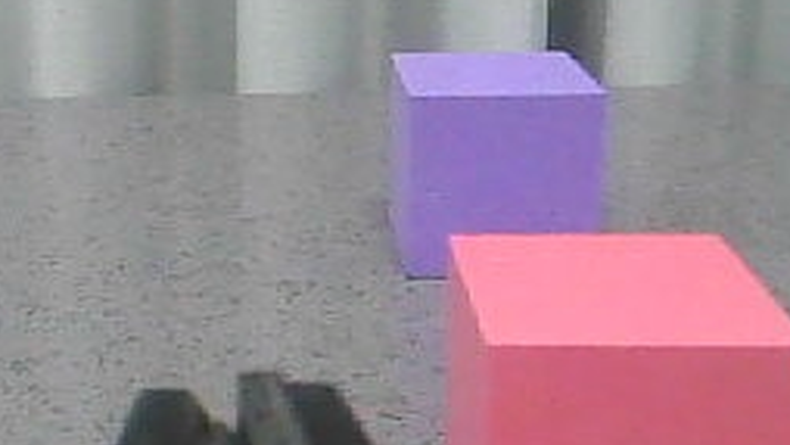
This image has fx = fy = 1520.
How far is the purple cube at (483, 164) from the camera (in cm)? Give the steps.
True size ≈ 6.5 cm
Edges: (393, 164), (601, 164)
Size in the image = 601 - 393 = 208 px
Distance = focal length * true size / size in the image = 1520 * 6.5 / 208 = 47.5 cm
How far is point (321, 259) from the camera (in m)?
0.501
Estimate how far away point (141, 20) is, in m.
0.738
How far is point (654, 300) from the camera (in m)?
0.303
